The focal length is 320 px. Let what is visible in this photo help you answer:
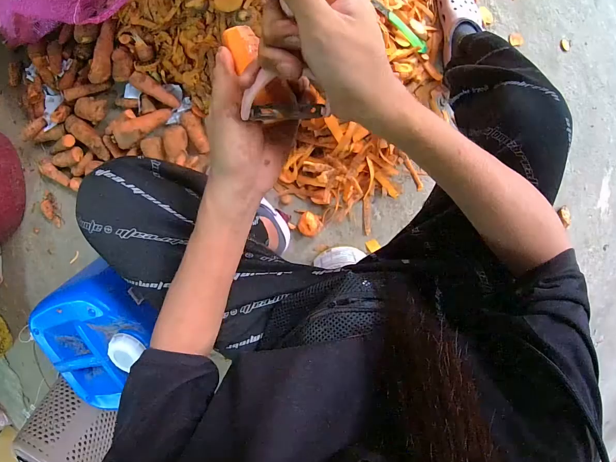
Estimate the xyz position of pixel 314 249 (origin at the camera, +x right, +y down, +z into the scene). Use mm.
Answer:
(14, 42, 728)

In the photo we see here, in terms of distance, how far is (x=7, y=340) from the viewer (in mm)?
833

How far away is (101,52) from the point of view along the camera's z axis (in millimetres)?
501

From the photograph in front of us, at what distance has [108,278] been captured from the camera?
1.371 ft

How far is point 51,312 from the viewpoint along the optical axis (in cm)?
39.8

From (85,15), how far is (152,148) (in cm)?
32.6

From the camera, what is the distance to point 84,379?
1.533ft

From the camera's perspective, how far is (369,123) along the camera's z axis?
7.60 inches

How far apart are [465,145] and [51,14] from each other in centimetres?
70.0

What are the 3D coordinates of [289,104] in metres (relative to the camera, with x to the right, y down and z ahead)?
(-0.010, -0.093, 0.222)

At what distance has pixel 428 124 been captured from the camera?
191 millimetres

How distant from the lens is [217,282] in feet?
0.934

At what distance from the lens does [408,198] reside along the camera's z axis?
0.685 meters

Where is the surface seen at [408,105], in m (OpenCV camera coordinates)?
(0.067, -0.078, 0.186)

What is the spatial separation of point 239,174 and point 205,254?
0.253 feet
